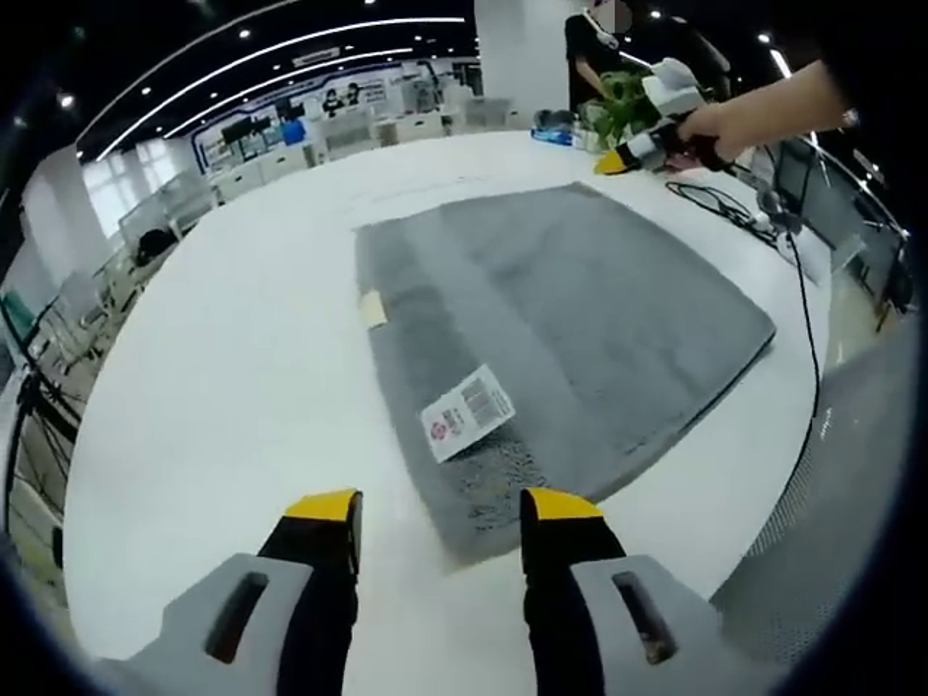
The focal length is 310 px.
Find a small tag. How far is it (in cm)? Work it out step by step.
Pixel: (474, 406)
Opposite edges: (426, 439), (501, 389)
Span in the image = √((501 - 426)² + (439 - 389)²) = 90 px
Physical span ≈ 4.9 cm
Distance from the camera = focal length × physical span / span in the image = 310 × 4.9 / 90 = 16.9 cm
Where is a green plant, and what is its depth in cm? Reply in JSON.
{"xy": [635, 119], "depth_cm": 46.4}
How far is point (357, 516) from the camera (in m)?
0.090
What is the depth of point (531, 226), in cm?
32.3
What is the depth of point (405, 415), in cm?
17.4
